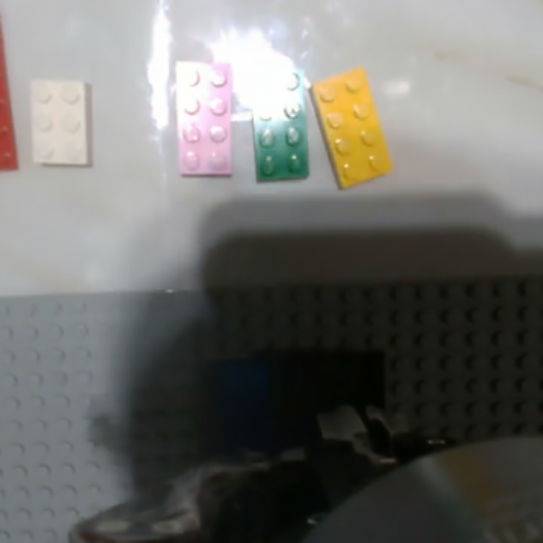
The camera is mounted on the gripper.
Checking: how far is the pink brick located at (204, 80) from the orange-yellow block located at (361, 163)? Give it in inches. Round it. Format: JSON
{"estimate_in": 2}

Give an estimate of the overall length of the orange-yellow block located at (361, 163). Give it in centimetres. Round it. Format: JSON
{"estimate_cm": 3}

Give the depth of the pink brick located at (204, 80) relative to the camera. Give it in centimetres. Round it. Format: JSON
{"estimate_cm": 20}

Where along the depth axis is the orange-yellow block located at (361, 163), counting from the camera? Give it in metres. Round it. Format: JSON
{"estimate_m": 0.21}

